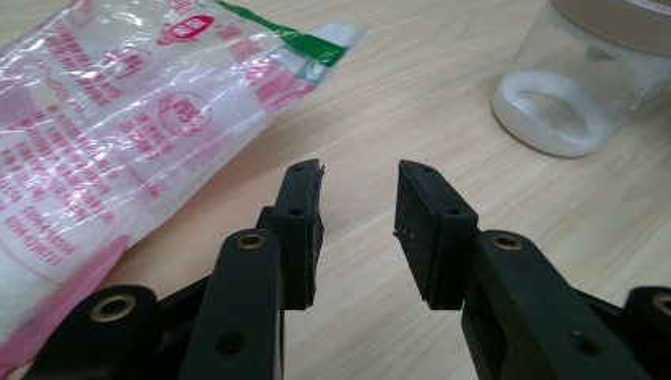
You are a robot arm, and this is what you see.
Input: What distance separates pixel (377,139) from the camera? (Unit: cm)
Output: 22.0 centimetres
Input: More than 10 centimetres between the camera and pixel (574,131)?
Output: yes
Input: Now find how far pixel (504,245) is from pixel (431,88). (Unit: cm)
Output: 20.5 centimetres
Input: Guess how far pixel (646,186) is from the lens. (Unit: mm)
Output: 220 millimetres
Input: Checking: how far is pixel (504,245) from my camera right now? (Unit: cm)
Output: 7.5 centimetres
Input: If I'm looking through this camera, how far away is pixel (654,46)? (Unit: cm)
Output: 17.4 centimetres
